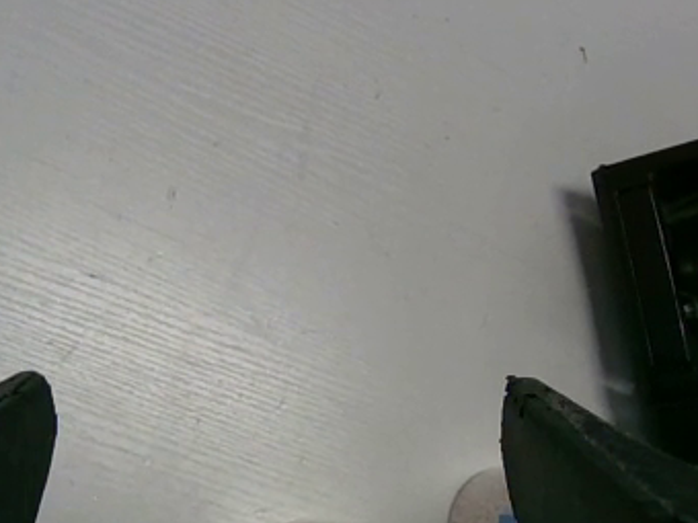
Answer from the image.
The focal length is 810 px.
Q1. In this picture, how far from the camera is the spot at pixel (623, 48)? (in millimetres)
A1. 491 millimetres

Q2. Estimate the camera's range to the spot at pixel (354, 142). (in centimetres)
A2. 40.2 centimetres

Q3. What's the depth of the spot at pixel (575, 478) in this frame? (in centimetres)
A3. 10.8 centimetres

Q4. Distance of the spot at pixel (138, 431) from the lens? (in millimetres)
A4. 327 millimetres

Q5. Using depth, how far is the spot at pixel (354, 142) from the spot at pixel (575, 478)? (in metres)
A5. 0.308 metres

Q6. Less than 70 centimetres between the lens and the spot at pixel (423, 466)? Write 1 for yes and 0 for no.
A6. 1

